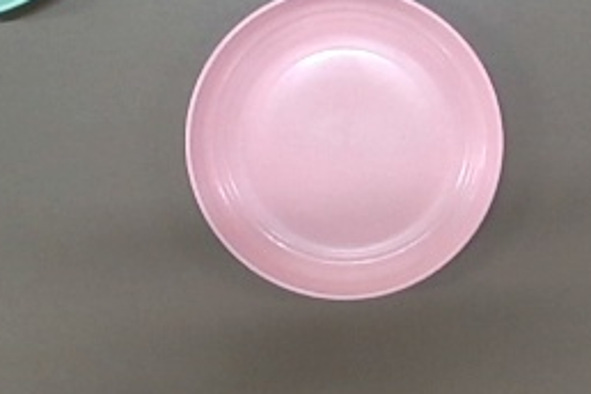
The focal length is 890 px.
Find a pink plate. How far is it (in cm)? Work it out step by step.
Pixel: (347, 115)
Edge pixels: (186, 143), (502, 143)
Size in the image = 502 − 186 = 316 px
True size ≈ 19.8 cm
Depth = focal length × true size / size in the image = 890 × 19.8 / 316 = 55.8 cm
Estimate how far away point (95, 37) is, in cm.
56.8
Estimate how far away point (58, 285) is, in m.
0.592
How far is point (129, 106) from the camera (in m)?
0.575
